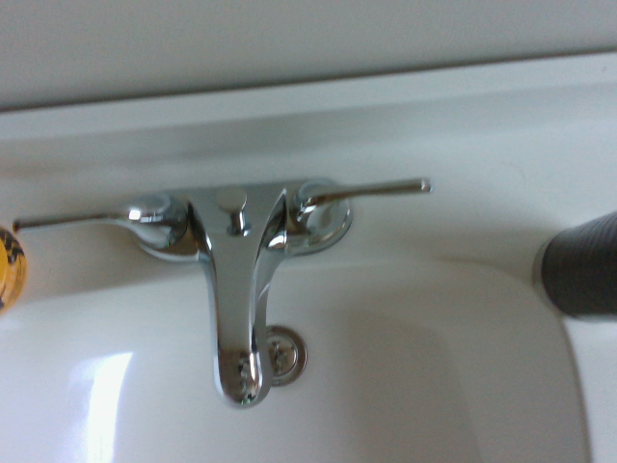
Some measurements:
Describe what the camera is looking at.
The camera looks down at a white sink with a shiny two-handled metal faucet and a metal drain. A dark grey object is partly visible at the right edge, and something orange and black shows at the left edge. A pale wall runs along the top of the view.
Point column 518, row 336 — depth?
~0.375 m
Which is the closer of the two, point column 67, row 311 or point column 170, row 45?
point column 170, row 45
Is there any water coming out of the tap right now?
No, none visible
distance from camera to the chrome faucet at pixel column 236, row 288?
~0.320 m
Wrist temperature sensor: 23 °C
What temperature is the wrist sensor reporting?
The wrist sensor is reporting 23 °C.
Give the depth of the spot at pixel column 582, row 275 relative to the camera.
~0.332 m
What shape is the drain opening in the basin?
The drain is round.
